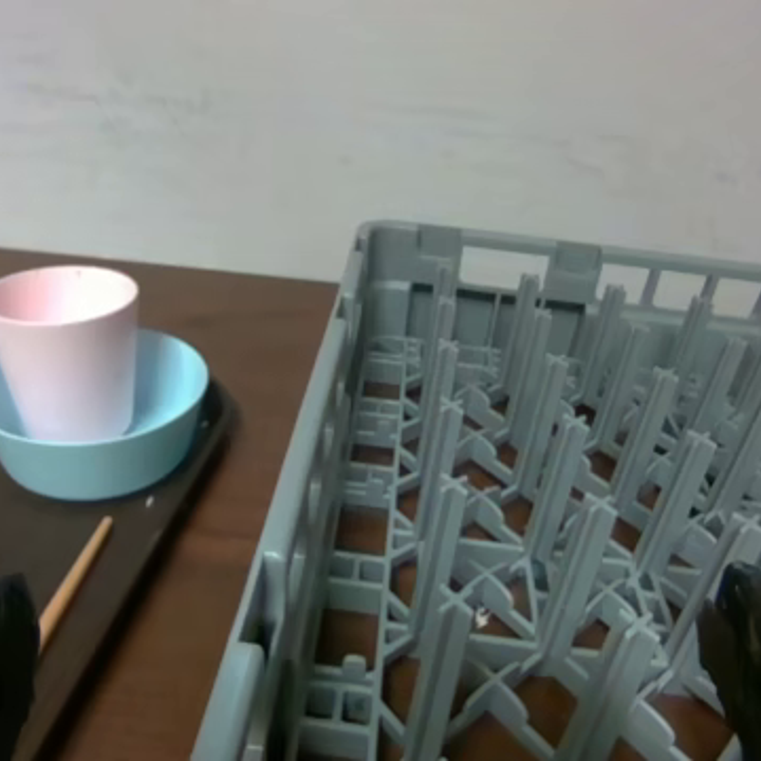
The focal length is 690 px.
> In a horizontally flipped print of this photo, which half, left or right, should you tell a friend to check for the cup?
right
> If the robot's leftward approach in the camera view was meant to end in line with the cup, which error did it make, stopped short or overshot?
stopped short
